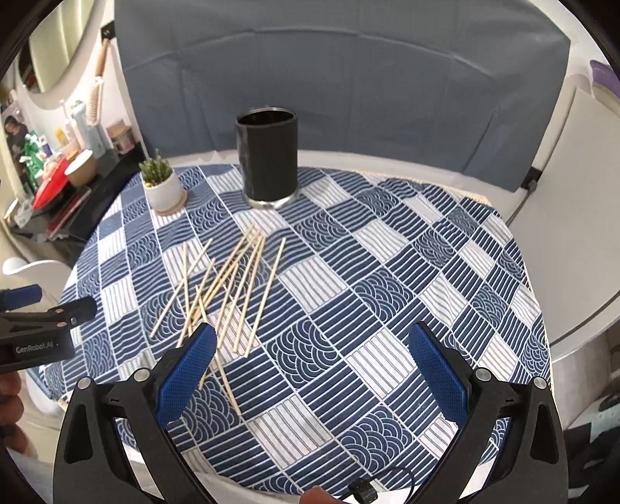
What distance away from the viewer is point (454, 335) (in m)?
0.296

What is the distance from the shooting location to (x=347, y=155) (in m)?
0.560

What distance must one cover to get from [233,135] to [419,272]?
529 millimetres

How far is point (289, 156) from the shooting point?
378mm

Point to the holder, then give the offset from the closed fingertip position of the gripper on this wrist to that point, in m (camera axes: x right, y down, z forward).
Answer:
[268, 159], offset (-0.068, -0.196, 0.230)

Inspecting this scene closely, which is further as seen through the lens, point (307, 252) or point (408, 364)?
point (307, 252)

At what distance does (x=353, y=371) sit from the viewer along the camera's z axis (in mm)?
270

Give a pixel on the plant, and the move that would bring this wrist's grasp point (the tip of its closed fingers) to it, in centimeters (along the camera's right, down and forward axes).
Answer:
(159, 179), offset (-29.1, -18.9, 24.5)

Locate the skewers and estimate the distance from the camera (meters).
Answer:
(228, 287), 0.328 meters

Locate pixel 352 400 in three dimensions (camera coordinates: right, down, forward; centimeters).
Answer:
(5.2, 17.2, 24.8)

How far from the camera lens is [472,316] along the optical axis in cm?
31.4

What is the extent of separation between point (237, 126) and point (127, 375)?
41.4 centimetres

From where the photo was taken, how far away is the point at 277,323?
0.306 m

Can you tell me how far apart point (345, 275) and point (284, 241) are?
110 millimetres

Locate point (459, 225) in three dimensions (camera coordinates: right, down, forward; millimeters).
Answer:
(320, -71, 432)

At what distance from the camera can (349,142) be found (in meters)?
0.530

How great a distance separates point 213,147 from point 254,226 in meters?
0.325

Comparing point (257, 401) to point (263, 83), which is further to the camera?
point (263, 83)

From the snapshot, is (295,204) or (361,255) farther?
(295,204)

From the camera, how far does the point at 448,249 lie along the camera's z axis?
393 mm
